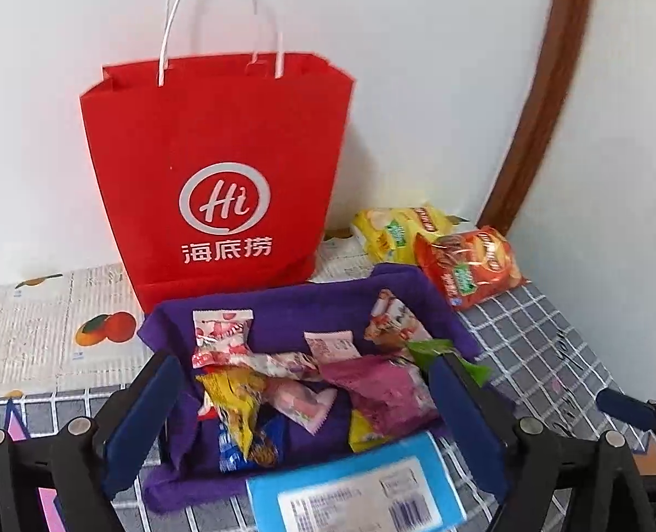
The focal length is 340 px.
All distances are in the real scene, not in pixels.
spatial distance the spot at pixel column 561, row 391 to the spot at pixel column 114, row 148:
57.0cm
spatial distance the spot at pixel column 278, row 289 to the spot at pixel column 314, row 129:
18.5cm
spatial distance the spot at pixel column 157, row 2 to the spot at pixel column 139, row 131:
15.7cm
